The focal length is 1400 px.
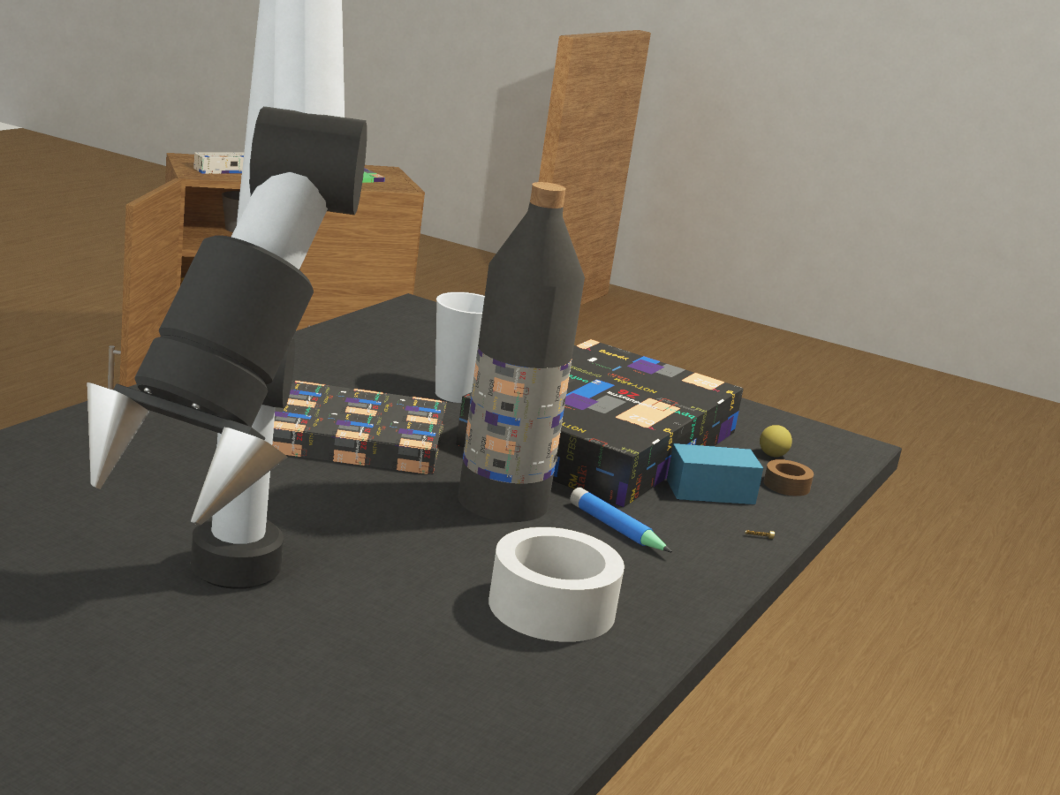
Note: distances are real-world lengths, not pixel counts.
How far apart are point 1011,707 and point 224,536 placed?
7.034ft

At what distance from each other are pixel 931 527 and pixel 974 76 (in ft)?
5.635

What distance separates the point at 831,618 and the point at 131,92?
4.192m

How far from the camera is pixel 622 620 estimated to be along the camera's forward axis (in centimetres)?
117.1

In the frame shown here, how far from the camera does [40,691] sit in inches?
38.09

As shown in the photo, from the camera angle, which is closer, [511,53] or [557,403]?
[557,403]

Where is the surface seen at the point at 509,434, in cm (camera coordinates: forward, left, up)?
(128.1, 1.9, -3.4)

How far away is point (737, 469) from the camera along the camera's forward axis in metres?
1.410

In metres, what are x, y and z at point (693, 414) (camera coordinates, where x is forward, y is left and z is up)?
(1.487, -0.174, -0.018)

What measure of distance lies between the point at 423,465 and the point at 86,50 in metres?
5.256

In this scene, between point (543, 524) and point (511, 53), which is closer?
point (543, 524)

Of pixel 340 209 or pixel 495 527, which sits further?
pixel 495 527

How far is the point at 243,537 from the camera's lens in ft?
3.702

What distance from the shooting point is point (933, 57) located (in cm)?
457.8

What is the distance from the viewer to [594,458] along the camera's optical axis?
1381 millimetres

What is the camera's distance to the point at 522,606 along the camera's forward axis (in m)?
1.122

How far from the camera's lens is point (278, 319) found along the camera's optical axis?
78.7 cm
